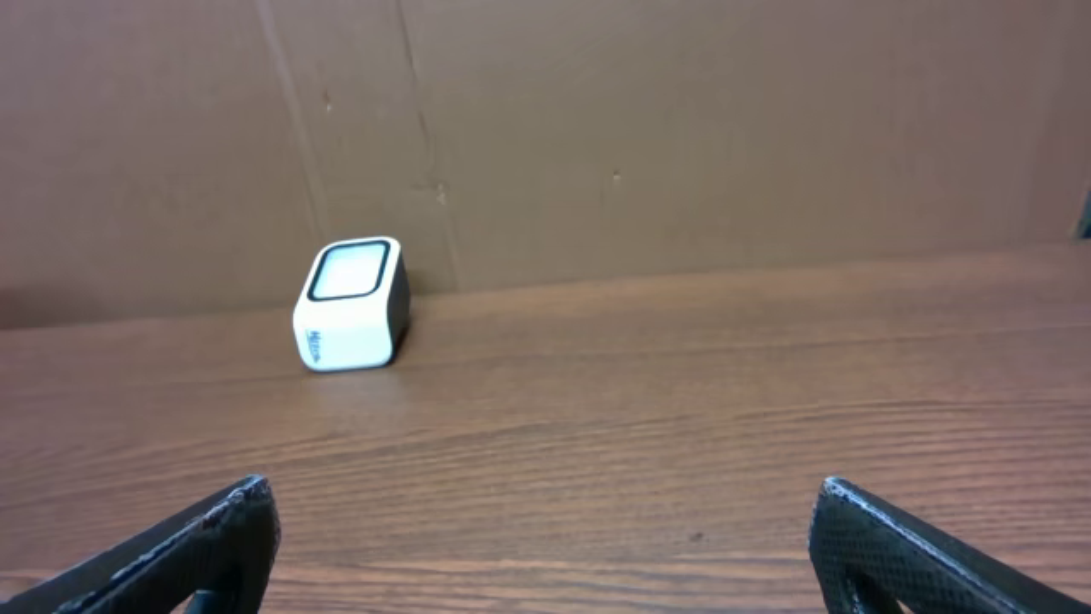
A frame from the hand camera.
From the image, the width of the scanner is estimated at 0.103 m.
